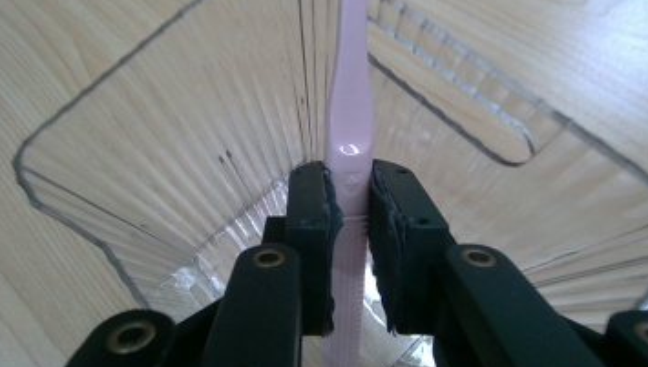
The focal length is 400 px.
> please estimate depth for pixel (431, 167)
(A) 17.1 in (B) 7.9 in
(B)
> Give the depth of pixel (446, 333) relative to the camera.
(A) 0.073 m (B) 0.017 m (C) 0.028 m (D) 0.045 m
(A)
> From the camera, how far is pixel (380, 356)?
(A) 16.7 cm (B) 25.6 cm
(A)
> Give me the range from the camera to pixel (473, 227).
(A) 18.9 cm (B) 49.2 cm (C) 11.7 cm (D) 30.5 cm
(A)
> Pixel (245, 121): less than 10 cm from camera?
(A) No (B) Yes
(A)
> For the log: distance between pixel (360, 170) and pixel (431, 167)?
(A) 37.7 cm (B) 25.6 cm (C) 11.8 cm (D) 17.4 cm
(C)
